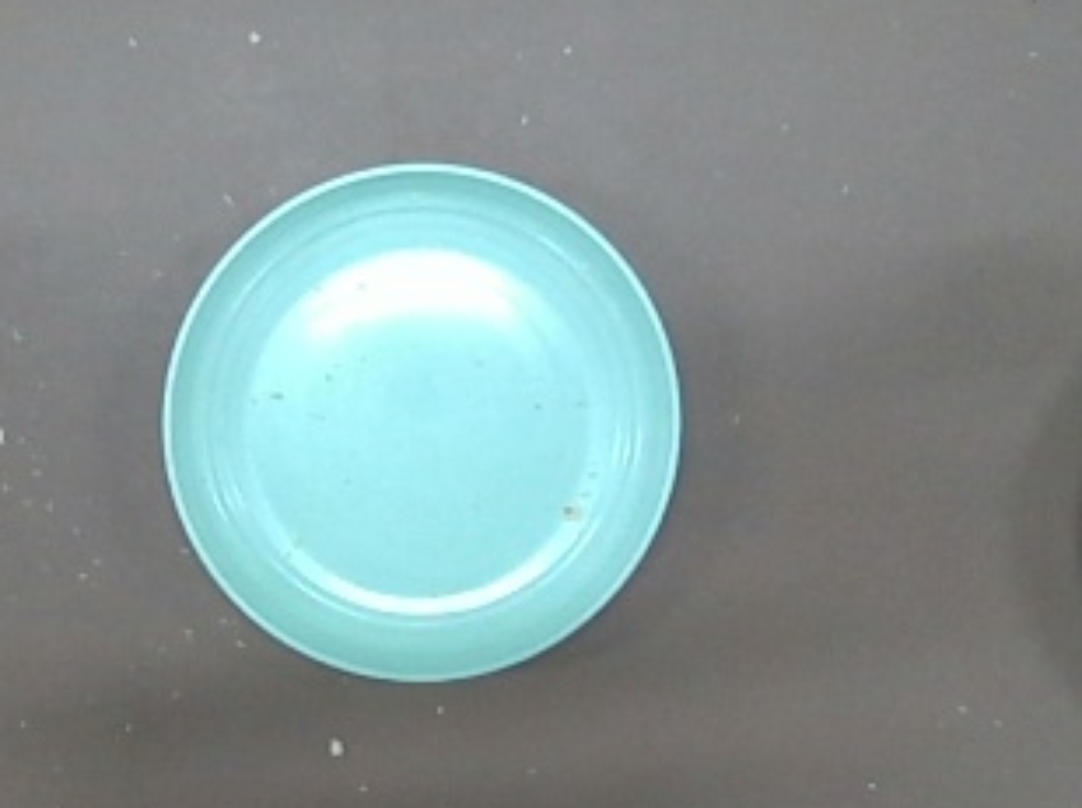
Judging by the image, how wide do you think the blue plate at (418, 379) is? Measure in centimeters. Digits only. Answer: 19.6
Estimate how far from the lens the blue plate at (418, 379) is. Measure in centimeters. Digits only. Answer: 53.0
